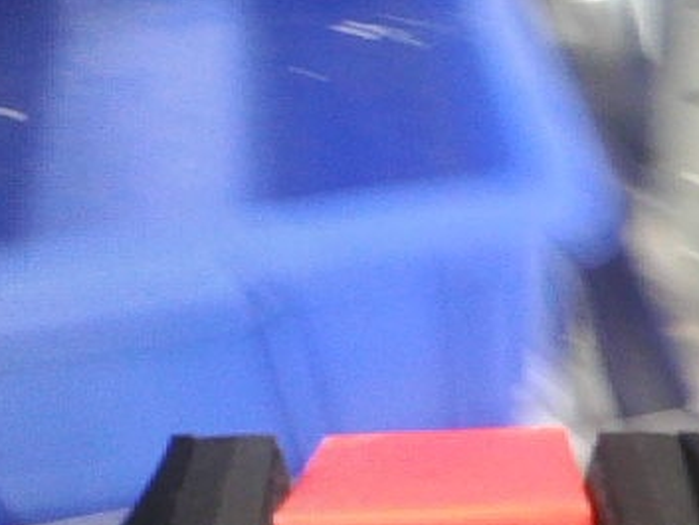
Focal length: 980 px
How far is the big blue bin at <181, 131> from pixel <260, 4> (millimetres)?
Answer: 141 millimeters
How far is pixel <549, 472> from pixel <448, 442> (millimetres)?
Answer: 15 millimeters
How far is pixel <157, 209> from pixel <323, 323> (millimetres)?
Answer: 278 millimeters
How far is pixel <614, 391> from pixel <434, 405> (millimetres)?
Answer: 156 millimeters
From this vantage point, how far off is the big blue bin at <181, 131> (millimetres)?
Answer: 628 millimeters
